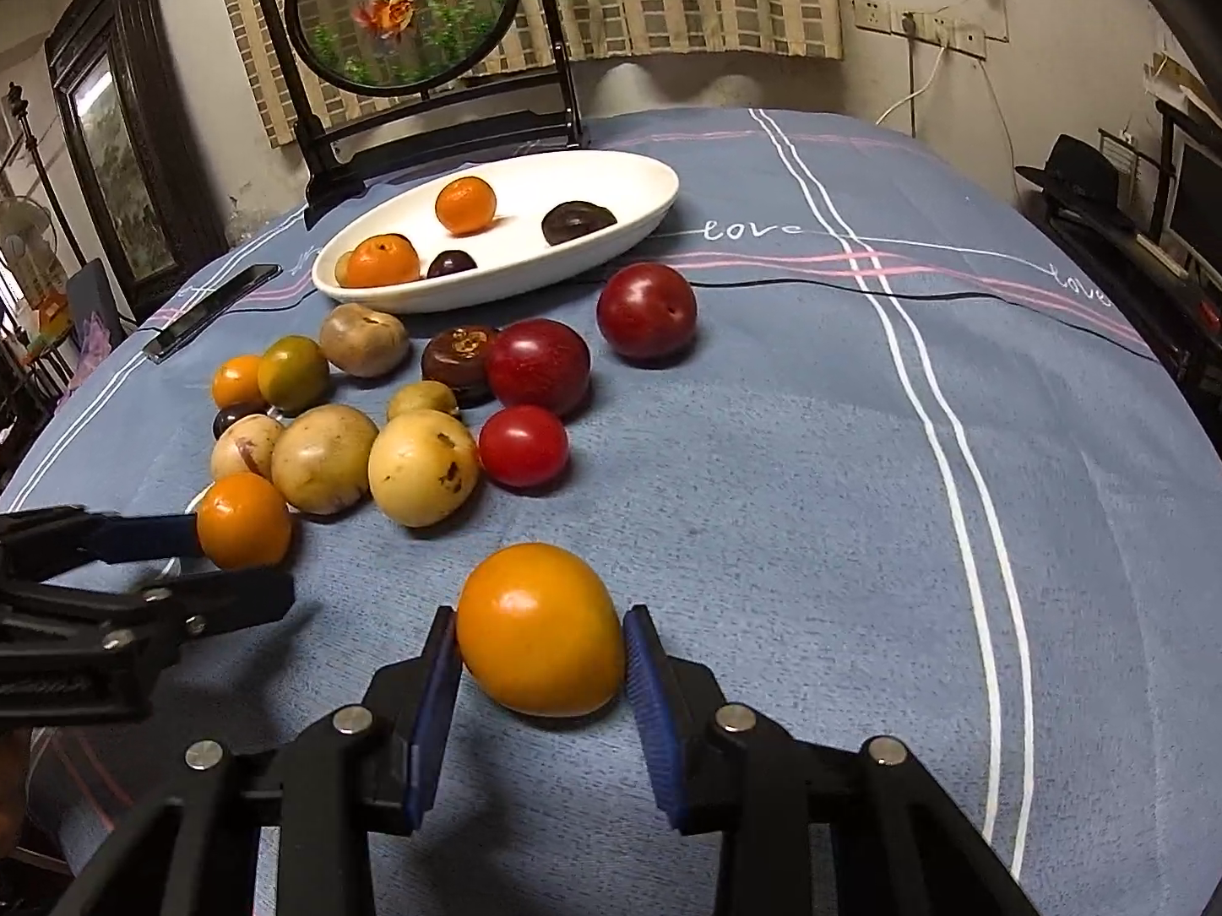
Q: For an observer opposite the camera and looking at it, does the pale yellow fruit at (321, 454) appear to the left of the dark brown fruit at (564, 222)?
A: No.
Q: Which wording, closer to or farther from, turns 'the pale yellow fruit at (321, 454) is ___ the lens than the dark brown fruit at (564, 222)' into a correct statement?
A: Closer to.
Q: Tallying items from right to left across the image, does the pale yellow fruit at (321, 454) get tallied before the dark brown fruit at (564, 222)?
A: No.
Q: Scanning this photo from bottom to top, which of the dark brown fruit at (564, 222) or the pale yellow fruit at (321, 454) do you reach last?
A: The dark brown fruit.
